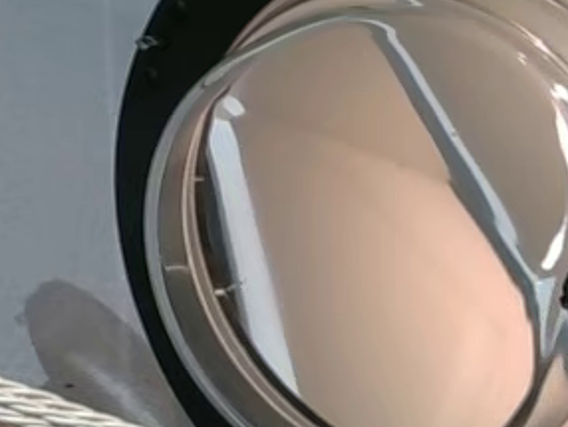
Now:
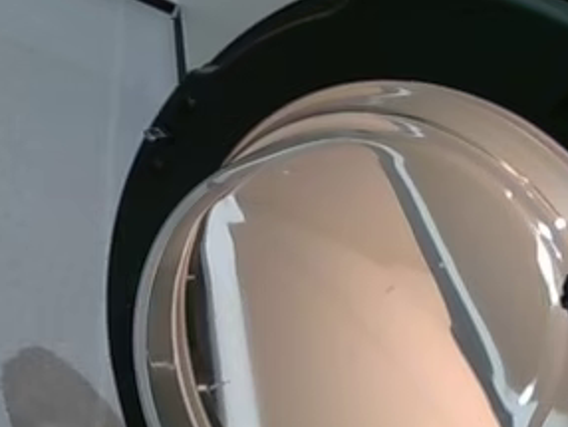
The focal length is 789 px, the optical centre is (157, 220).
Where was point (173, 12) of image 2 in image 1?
out of view
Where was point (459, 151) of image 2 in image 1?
[462, 18]
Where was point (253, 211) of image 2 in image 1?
[253, 103]
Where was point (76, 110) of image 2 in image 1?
[71, 42]
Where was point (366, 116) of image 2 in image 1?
out of view
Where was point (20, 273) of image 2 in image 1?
[32, 209]
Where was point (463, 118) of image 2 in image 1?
out of view
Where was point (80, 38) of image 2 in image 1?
out of view
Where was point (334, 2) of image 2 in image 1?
out of view
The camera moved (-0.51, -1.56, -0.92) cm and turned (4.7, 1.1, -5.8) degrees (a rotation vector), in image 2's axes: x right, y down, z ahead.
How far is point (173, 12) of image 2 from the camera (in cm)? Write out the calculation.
In image 1: out of view, so can't triangulate
Depth ≈ 172.7 cm
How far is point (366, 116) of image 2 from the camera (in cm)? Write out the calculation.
In image 1: out of view, so can't triangulate
Depth ≈ 40.8 cm
